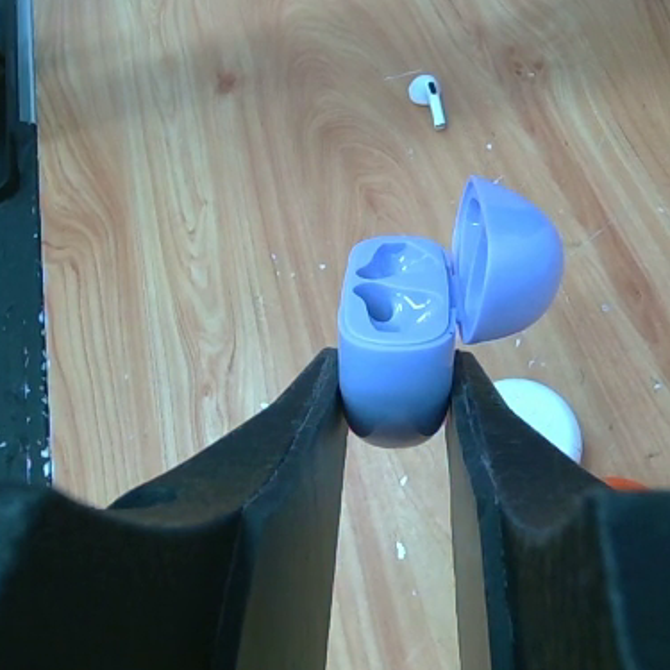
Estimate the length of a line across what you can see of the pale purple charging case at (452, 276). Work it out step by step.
Physical size ≈ 4.7 cm
Edges: (343, 397), (523, 199)
Apparent size = √((523 - 343)² + (397 - 199)²) = 268 px
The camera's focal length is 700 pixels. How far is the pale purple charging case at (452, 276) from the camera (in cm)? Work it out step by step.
Distance = focal length · physical size / apparent size = 700 · 4.7 / 268 = 12.3 cm
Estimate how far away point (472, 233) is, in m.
0.131
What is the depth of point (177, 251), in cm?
34.7
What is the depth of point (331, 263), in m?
0.330
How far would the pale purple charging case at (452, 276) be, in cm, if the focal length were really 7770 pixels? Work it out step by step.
Distance = focal length · physical size / apparent size = 7770 · 4.7 / 268 = 136.3 cm
